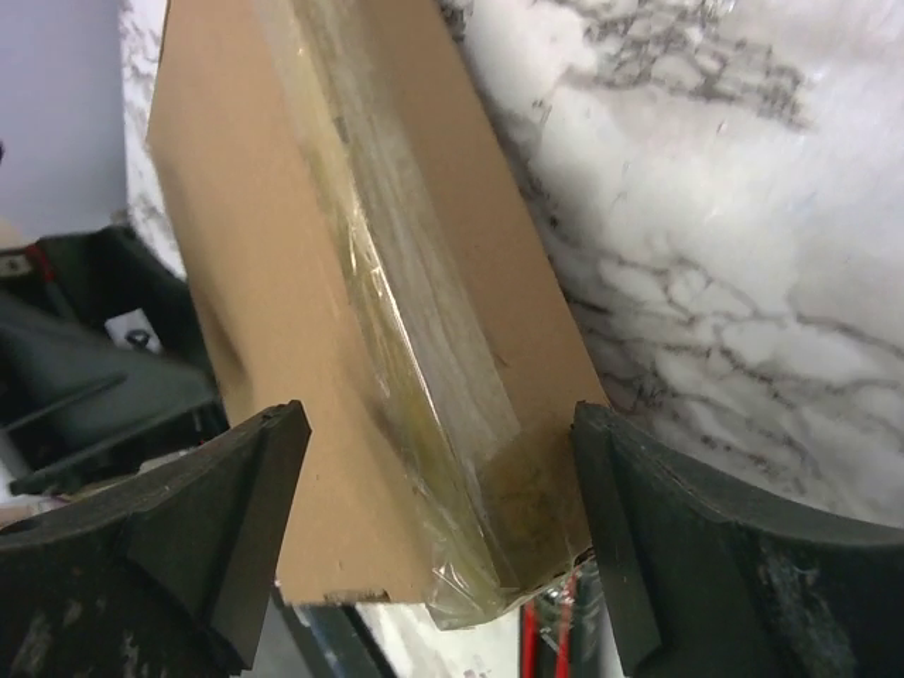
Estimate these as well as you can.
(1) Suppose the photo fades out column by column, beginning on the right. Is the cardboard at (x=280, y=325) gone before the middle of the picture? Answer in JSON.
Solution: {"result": "no"}
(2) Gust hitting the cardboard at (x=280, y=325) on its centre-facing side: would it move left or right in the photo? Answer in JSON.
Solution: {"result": "left"}
